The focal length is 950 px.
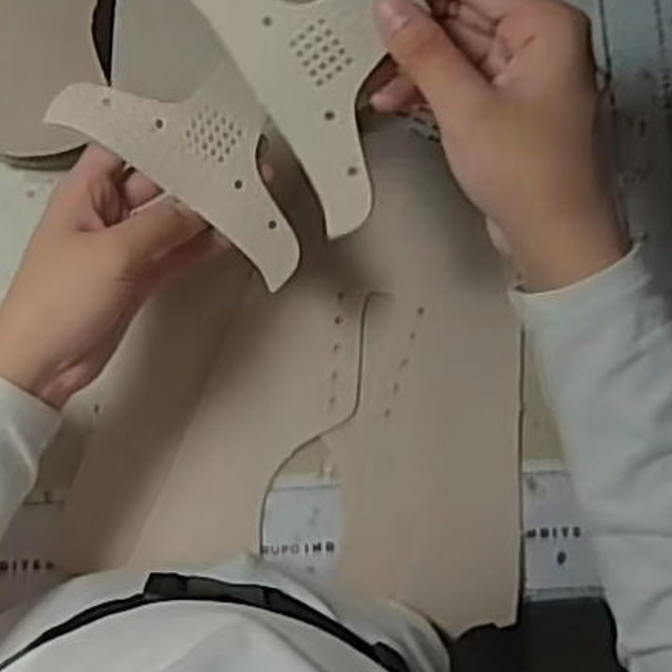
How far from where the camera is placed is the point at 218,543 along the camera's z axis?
497 mm

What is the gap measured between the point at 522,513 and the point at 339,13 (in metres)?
0.287

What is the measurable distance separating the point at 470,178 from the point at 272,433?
21.1 cm

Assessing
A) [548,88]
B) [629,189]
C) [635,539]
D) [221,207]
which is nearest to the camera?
[548,88]

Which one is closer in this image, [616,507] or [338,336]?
[616,507]

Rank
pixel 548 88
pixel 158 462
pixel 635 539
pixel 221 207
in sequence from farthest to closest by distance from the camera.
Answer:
pixel 158 462
pixel 221 207
pixel 635 539
pixel 548 88

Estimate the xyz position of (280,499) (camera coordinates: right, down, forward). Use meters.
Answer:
(-0.031, 0.085, 0.505)

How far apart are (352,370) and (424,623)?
0.429ft

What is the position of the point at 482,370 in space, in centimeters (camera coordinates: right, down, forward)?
(7.6, 1.8, 52.2)

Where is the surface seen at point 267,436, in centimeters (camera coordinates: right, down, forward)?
(-3.7, 5.3, 50.6)

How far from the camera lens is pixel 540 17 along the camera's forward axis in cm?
33.6

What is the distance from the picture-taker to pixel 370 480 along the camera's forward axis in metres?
0.512

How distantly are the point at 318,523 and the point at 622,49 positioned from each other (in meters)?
0.312

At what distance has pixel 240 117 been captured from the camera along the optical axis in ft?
1.333

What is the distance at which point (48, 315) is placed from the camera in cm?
35.8

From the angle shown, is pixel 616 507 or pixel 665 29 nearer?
pixel 616 507

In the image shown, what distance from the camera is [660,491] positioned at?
359 millimetres

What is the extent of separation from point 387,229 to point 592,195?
0.635 feet

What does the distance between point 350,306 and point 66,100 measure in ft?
0.641

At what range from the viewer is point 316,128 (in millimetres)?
373

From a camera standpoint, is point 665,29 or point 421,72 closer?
point 421,72

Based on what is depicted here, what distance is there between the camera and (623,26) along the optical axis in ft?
1.819

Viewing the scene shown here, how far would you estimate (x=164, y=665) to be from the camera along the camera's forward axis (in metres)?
0.320
